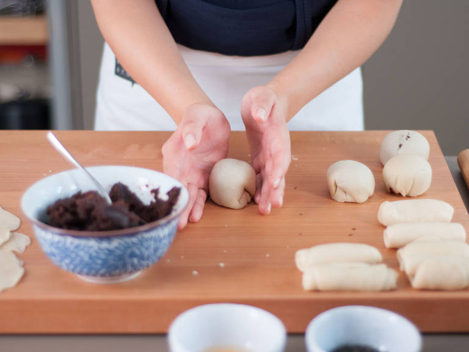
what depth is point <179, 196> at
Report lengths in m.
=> ~0.767 m
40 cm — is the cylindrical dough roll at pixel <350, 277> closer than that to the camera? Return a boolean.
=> False
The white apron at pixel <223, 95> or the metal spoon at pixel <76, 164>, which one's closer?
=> The metal spoon
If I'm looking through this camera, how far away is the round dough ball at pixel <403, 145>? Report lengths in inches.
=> ~39.8 in
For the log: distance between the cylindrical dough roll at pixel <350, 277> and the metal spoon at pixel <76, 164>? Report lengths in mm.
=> ~294 mm
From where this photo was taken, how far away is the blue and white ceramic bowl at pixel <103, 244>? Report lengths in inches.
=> ~27.4 in
